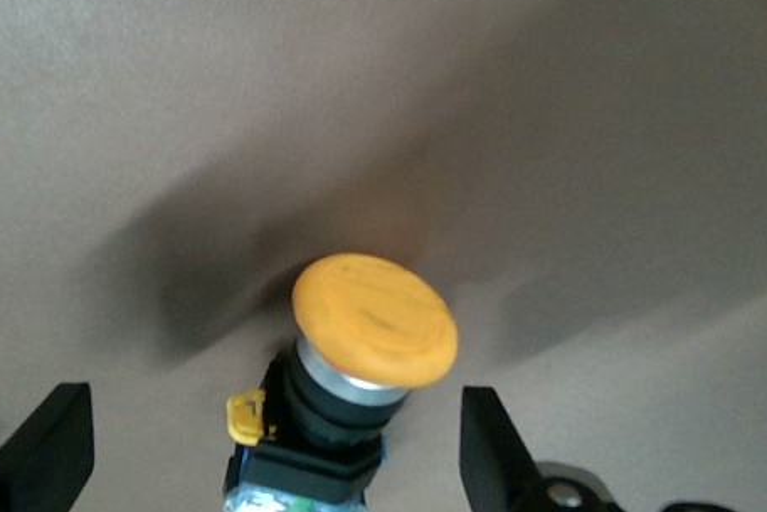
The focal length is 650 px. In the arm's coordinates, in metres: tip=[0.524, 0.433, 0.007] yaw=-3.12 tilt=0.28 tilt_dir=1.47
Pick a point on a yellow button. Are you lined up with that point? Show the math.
Yellow button: at (374, 330)
Spot straight below the gripper: (284, 403)
Gap right in the image ≈ 0.022 m
Gap up in the image ≈ 0.033 m
Image right, in the arm's axes = (cos(yaw), sin(yaw)) = (cos(-3.12), sin(-3.12)) = (-1.000, -0.022)
Image up, in the arm's axes = (-sin(yaw), cos(yaw)) = (0.022, -1.000)
Move = gap right × image right + gap up × image up = 0.022 × (-1.000, -0.022) + 0.033 × (0.022, -1.000) = (-0.021, -0.033) m
Target = tip + move = (0.524, 0.433) + (-0.021, -0.033) = (0.503, 0.400) m
Length of the move = √((-0.021)² + (-0.033)²) = 0.039 m
Lined up (within 0.02 m)? 0.039 ≥ 0.02, so no
